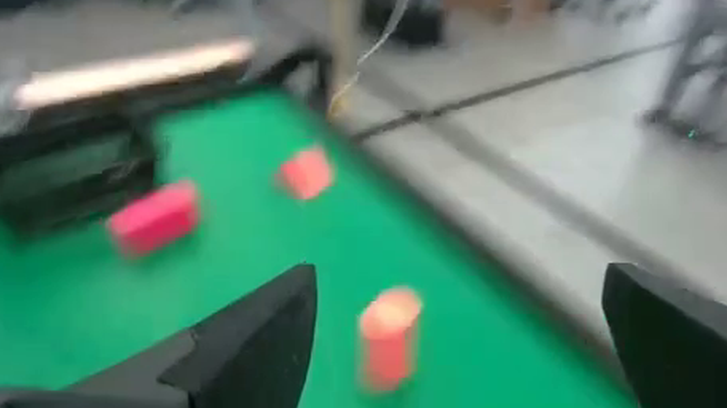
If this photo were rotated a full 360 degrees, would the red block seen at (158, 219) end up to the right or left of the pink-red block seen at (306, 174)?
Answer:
left
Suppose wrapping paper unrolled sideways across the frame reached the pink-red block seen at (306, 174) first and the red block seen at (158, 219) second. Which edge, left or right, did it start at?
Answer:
right
